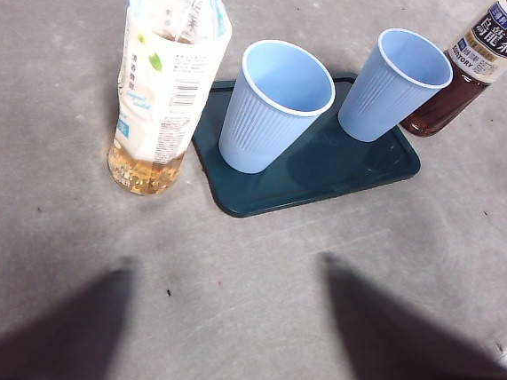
how much do i slide the jaws over and up or down so they're lined up on the blue cup seen at (285, 88) -> 2.0 inches right, 0.4 inches up.
In its own camera frame, must the tool tip rise or drop to point straight at the bottle seen at (178, 26)? -> Up.
How far is the tray seen at (326, 164) from the end effector fingertips? -> 13.1 inches.
Am I to the right of the bottle seen at (178, 26), meaning I should slide left? -> Yep.
Along the gripper's axis, how far is the bottle seen at (178, 26) ahead of the jaws? -> 5.3 inches.
